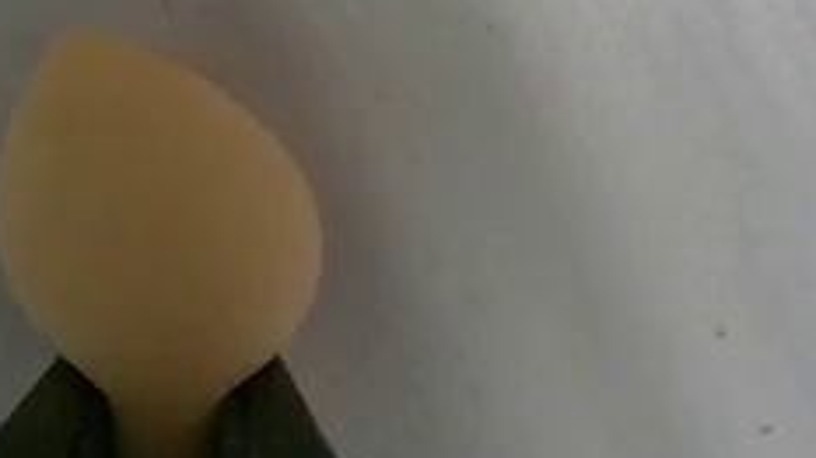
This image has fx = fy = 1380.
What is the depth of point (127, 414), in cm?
13.0
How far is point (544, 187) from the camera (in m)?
0.151
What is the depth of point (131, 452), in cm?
13.1
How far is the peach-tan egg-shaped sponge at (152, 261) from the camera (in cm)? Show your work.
True size ≈ 3.0 cm
Edges: (34, 320), (307, 184)
Apparent size = sqrt((307 - 34)^2 + (320 - 184)^2) = 305 px
Distance from the camera = focal length * true size / apparent size = 1380 * 3.0 / 305 = 13.6 cm
